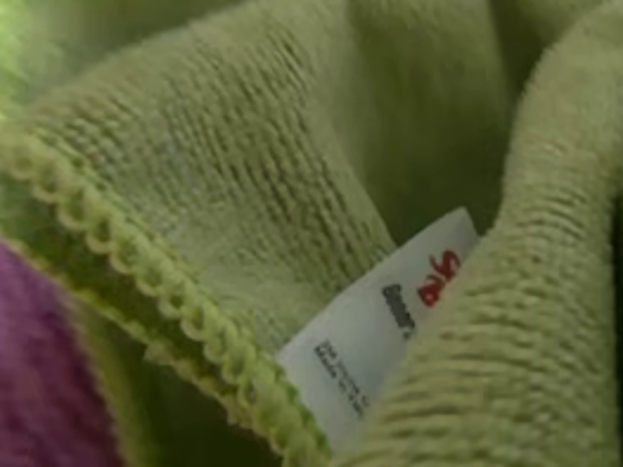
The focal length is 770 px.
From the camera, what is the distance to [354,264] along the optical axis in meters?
0.111

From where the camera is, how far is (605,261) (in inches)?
3.15

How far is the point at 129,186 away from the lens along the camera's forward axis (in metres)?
0.101

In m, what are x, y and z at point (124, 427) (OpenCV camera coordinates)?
(-0.023, 0.025, 0.105)

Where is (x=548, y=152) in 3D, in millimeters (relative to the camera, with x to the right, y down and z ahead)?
(29, -10, 92)

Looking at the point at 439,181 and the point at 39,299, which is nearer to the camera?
the point at 39,299

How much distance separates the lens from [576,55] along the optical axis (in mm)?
110

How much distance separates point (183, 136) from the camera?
0.350 ft

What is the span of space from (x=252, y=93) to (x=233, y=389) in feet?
0.139

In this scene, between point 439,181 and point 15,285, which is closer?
point 15,285

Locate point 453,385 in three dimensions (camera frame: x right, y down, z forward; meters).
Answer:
(0.013, 0.014, 0.069)

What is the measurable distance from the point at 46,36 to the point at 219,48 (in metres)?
0.035

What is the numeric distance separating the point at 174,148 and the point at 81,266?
1.9cm

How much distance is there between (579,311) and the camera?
0.242 feet

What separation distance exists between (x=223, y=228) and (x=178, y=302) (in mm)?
14

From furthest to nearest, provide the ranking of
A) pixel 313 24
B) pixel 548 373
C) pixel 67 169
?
pixel 313 24, pixel 67 169, pixel 548 373

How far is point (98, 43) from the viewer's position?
13.5 cm

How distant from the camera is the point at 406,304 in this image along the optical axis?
10.6 cm

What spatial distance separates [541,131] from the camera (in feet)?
0.316

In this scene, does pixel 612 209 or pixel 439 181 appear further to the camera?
pixel 439 181

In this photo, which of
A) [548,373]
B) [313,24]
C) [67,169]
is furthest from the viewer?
[313,24]

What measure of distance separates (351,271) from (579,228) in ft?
0.123
